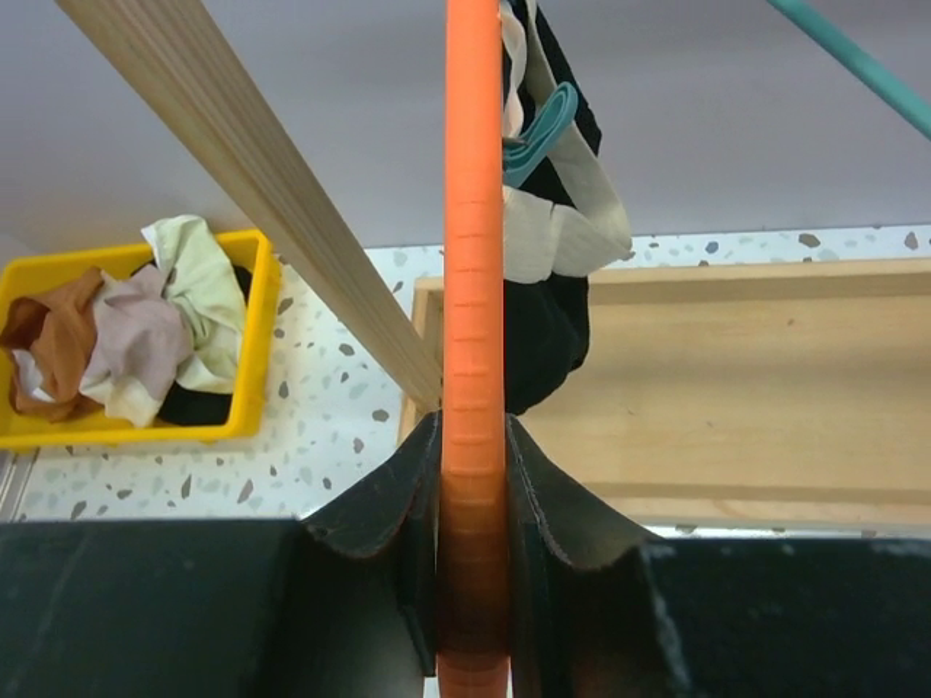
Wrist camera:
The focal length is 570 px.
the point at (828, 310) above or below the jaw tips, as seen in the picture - above
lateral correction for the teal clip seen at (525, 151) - right
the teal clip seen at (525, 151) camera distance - 0.176m
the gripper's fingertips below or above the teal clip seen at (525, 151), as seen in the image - below
